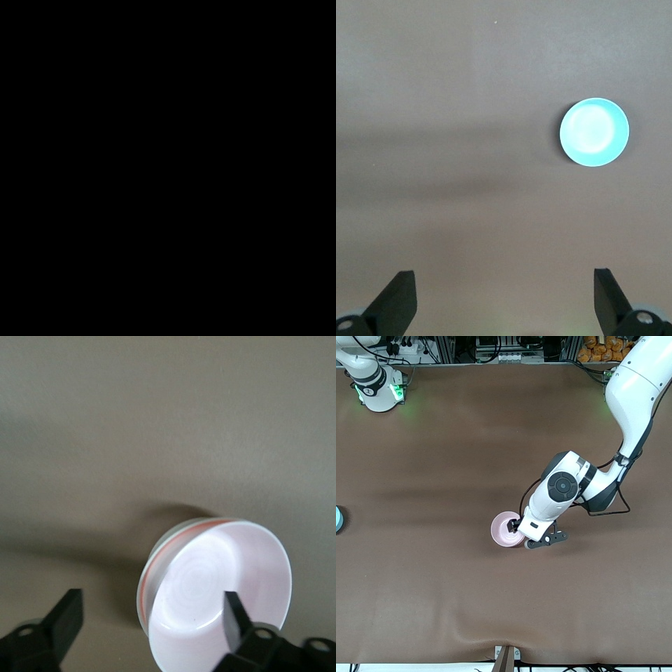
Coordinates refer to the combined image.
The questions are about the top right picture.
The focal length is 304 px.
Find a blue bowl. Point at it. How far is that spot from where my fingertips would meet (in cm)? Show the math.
Where the fingertips would meet: pixel (505, 274), depth ≈ 16.4 cm
Blue bowl: pixel (595, 131), depth ≈ 56.8 cm
Forward = object depth - fingertip depth = 56.8 - 16.4 = 40.4 cm
Right of the fingertips ≈ 14.3 cm
Down from the fingertips ≈ -12.1 cm
Total distance = √(forward² + right² + down²) = √(40.4² + 14.3² + (-12.1)²) = 44.5 cm
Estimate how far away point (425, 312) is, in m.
0.682
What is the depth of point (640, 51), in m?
0.529
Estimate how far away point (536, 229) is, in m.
0.622
